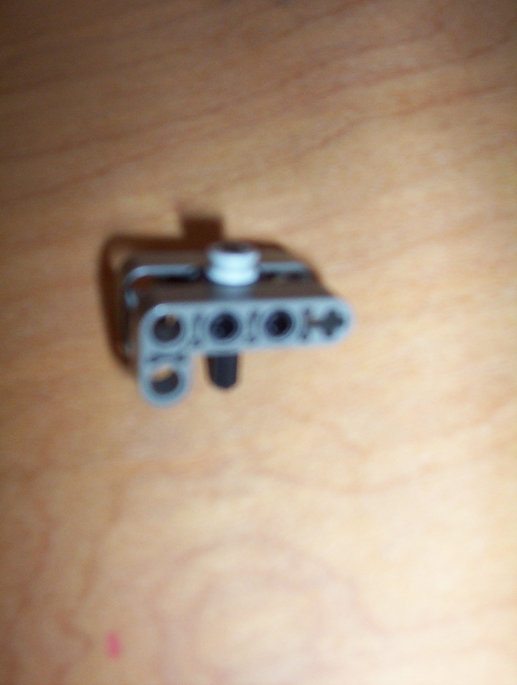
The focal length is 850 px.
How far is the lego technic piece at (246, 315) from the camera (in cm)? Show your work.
Endpoints: (128, 358), (339, 297)
Real size ~ 3.4 cm
Size in the image = sqrt((339 - 128)**2 + (358 - 297)**2) = 220 px
Distance from the camera = focal length * real size / size in the image = 850 * 3.4 / 220 = 13.1 cm
